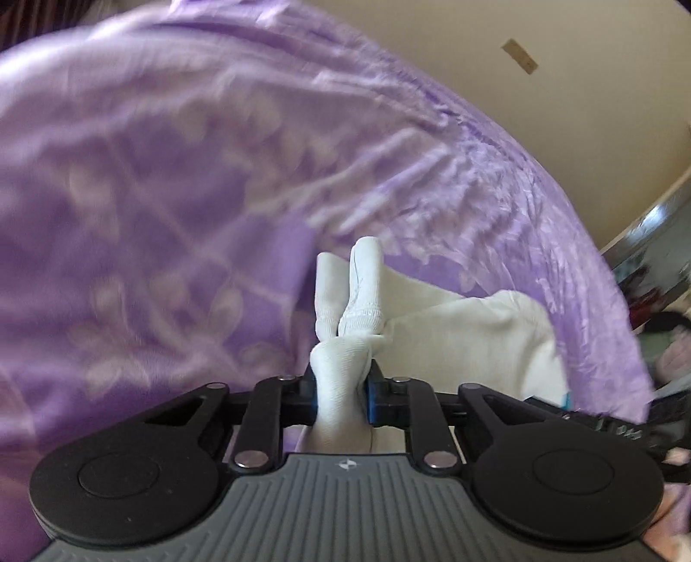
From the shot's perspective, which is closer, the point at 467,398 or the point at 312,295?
the point at 467,398

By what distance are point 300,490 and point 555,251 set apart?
67.2 cm

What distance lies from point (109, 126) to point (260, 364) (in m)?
0.158

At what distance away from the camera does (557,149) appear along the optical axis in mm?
1618

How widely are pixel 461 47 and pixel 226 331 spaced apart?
1.767 meters

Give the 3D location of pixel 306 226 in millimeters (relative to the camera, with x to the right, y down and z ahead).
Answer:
(-28, -41, 210)

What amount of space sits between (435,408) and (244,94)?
243 millimetres

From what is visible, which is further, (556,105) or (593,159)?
(593,159)

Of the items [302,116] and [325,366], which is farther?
[302,116]

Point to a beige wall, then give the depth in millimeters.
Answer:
(562, 87), 1298 millimeters

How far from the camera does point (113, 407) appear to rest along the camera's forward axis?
0.303ft

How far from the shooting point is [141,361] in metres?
0.108

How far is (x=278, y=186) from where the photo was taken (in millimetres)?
210

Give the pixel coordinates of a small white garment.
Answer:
[467, 329]

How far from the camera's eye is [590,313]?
499mm

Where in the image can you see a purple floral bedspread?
[173,195]

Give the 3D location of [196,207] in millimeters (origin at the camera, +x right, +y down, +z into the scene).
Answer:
(-85, -45, 160)

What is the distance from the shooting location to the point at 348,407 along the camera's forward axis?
0.105 metres

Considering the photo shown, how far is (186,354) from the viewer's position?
12.5cm

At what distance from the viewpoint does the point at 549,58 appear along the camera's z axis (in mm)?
1182
